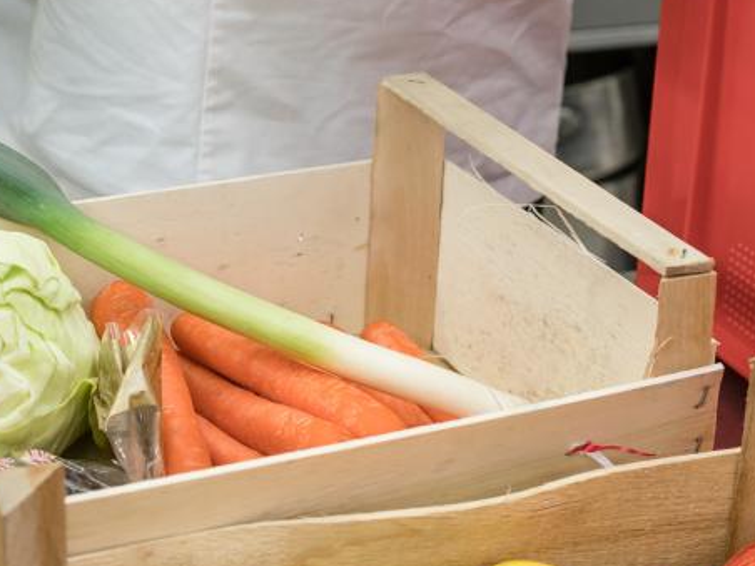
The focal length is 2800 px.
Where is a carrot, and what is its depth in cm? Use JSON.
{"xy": [283, 376], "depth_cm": 145.6}
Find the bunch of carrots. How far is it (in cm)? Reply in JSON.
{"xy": [251, 391], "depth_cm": 147.3}
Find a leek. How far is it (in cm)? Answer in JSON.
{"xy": [30, 187], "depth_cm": 145.2}
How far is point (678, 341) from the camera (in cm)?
139.7
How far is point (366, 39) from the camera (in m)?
1.834
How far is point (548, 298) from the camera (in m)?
1.479
